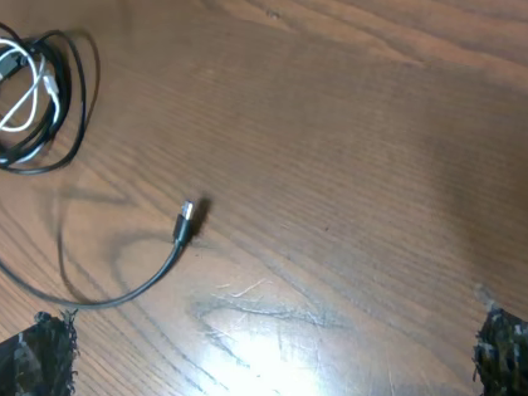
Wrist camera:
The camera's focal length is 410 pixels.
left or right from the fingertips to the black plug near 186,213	Left.
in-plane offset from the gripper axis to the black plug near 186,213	Left: 6.3 cm, then down: 6.7 cm.
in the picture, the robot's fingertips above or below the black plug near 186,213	Below.
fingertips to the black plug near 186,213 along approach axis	21.4 cm.
